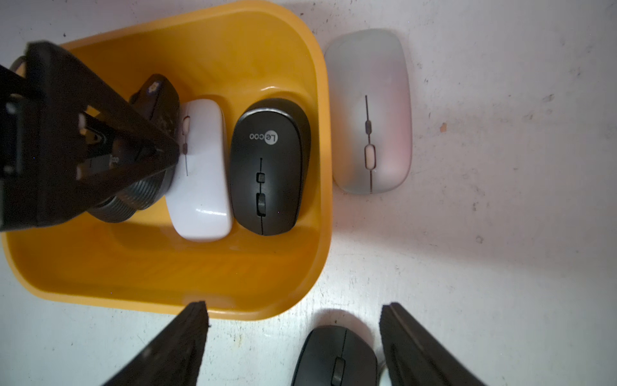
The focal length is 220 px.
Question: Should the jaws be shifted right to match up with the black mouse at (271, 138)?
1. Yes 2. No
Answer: 2

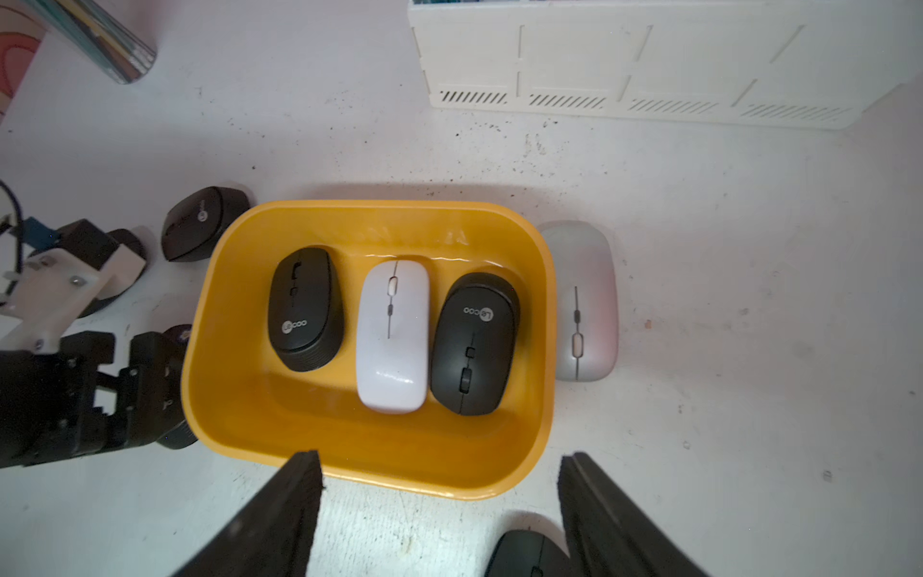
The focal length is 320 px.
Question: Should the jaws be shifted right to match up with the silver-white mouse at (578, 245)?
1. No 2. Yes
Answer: 2

